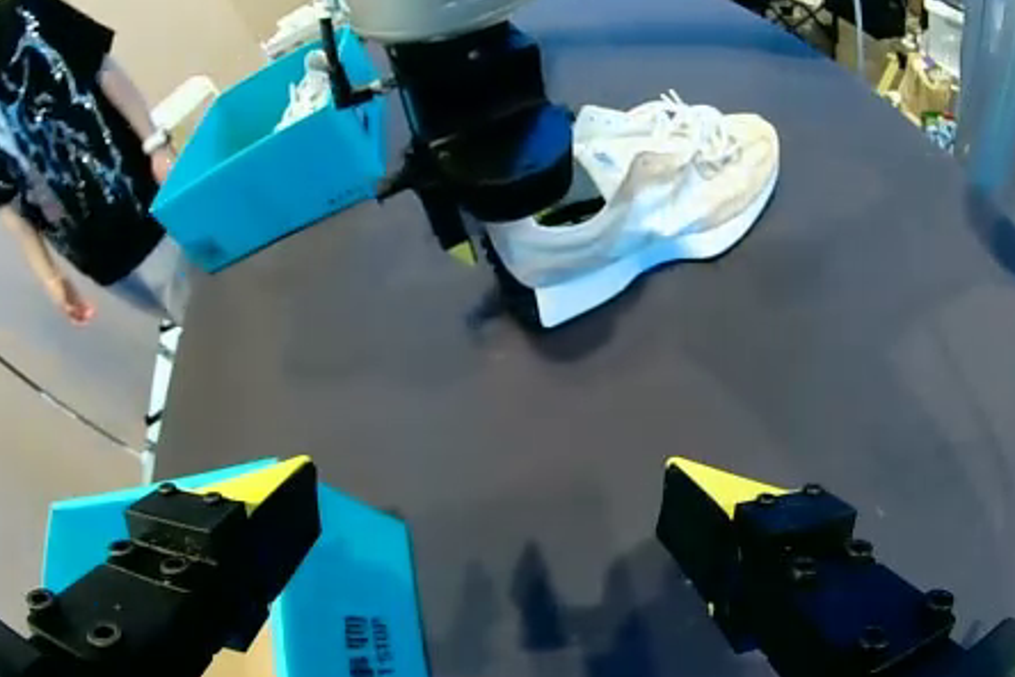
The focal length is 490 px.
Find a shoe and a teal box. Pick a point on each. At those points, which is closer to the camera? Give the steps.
Shoe: at (682, 174), depth ≈ 33.4 cm
Teal box: at (245, 186), depth ≈ 54.2 cm
Comparison: 33.4 < 54.2
Closer: shoe
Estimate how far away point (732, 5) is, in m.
0.653
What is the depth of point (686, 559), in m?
0.093
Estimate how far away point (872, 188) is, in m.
0.358
